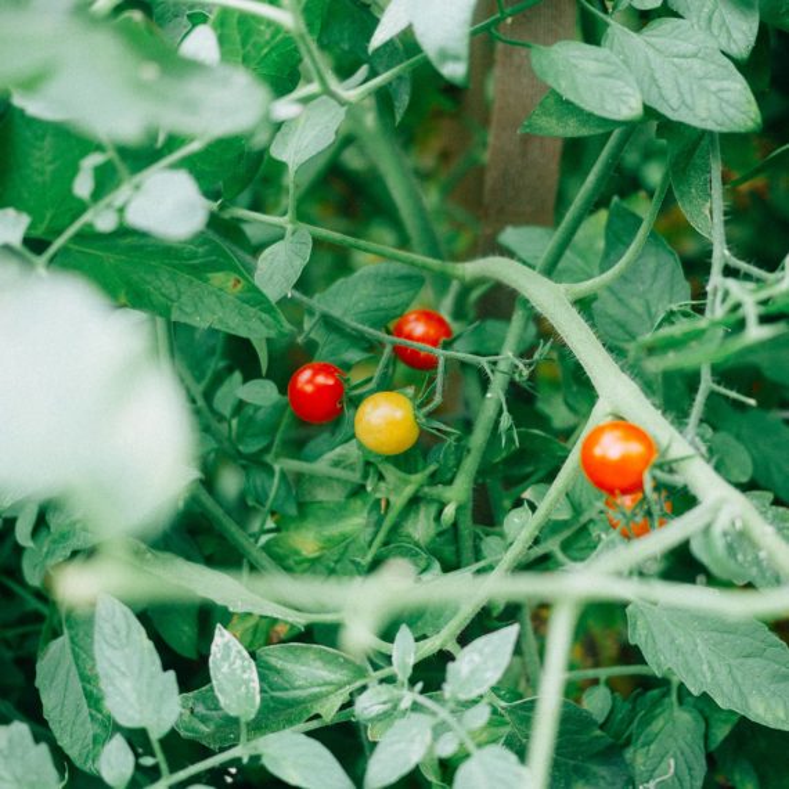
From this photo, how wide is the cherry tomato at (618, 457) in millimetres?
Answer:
25 millimetres
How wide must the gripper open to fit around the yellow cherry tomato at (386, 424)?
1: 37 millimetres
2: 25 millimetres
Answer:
2
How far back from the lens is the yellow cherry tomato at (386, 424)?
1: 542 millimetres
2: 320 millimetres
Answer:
1
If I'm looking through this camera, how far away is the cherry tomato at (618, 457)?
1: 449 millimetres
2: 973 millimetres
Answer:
1
